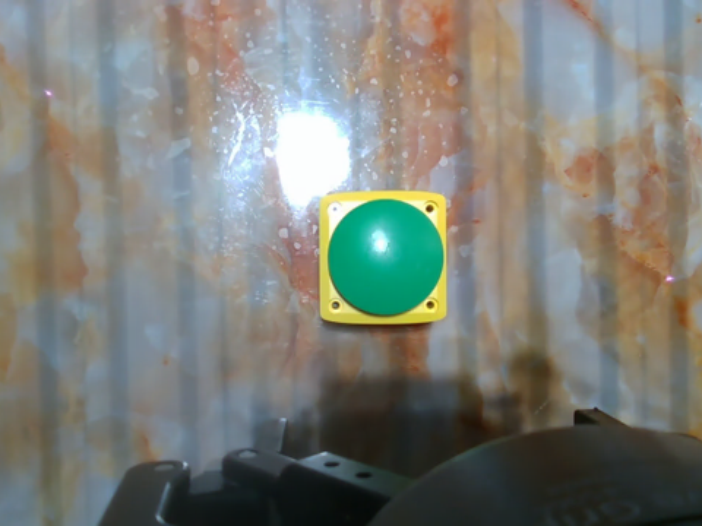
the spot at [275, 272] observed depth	0.429 meters
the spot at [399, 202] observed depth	0.345 meters
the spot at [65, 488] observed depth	0.422 meters
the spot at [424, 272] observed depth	0.345 meters
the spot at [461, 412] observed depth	0.437 meters
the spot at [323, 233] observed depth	0.362 meters
